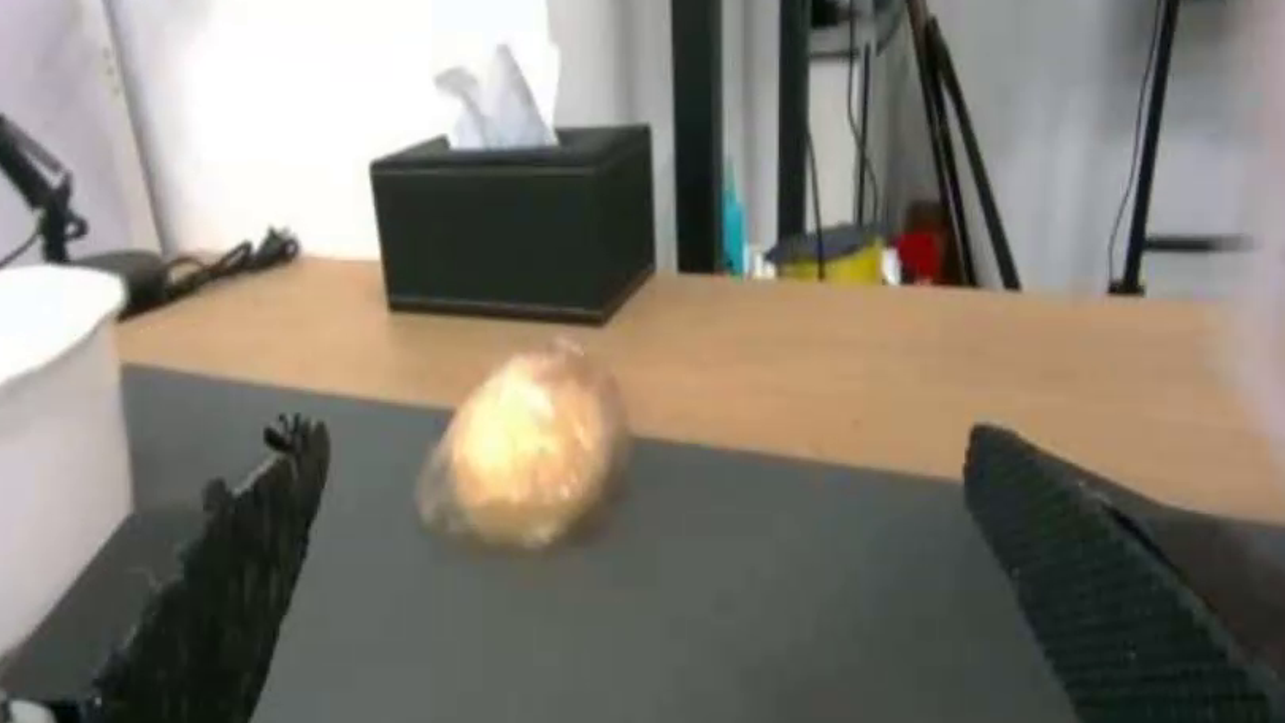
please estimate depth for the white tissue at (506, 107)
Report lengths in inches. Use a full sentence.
In this image, the depth of the white tissue at (506, 107) is roughly 23.9 in.

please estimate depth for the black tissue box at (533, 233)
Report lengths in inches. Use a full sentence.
In this image, the depth of the black tissue box at (533, 233) is roughly 22.7 in.

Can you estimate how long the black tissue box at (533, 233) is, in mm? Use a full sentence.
Based on the photo, the length of the black tissue box at (533, 233) is estimated at 224 mm.

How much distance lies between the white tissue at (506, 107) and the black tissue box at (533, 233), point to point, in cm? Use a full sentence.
The black tissue box at (533, 233) lies at a distance from the white tissue at (506, 107) of about 8.9 cm.

